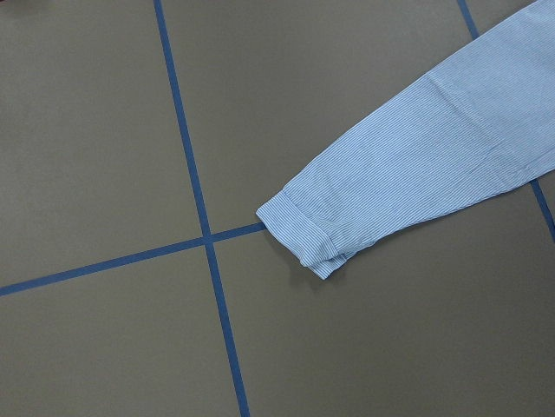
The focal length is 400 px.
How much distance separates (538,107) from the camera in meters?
0.509

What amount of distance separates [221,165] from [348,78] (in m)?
0.199

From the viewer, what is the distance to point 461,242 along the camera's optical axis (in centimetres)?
47.5

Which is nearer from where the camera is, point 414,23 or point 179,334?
point 179,334

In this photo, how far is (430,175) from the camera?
0.493 meters

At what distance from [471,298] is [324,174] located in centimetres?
22.1

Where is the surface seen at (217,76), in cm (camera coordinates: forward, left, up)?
(52.7, 7.9, 17.6)

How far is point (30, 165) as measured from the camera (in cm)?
50.6

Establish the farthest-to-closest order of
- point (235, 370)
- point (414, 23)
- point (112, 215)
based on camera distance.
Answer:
point (414, 23) > point (112, 215) > point (235, 370)

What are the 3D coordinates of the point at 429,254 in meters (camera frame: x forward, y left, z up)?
(0.473, -0.178, -0.051)

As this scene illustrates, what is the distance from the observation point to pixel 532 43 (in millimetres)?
523

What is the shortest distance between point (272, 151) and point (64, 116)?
0.273 meters

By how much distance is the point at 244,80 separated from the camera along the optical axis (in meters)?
0.525

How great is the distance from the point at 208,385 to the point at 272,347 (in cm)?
8.1

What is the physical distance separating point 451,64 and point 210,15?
12.85 inches

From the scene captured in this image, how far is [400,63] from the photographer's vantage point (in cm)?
52.6

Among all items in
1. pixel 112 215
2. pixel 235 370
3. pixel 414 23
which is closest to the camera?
pixel 235 370

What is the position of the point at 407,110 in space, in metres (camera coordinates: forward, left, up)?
(0.511, -0.164, 0.127)

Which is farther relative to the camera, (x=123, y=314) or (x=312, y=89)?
(x=312, y=89)

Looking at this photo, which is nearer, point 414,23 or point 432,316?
point 432,316

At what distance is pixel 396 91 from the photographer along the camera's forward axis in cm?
51.8

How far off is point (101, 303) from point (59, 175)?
0.559 feet

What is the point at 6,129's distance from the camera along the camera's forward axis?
51.7 cm
